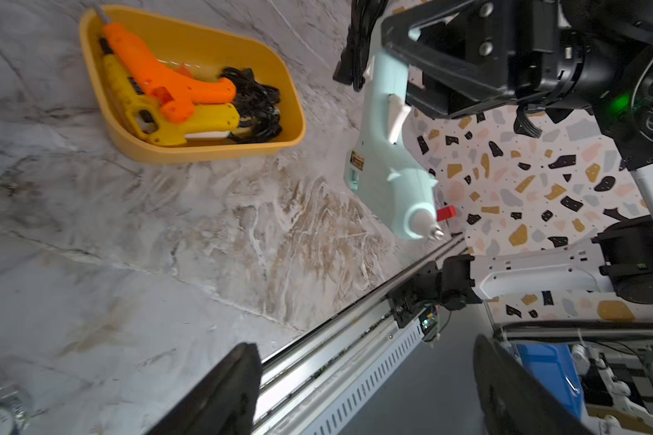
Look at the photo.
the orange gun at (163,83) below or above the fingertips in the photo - above
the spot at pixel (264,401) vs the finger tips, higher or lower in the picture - lower
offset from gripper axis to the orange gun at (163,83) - 216 mm to the left / 53 mm up
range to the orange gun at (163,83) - 297 mm
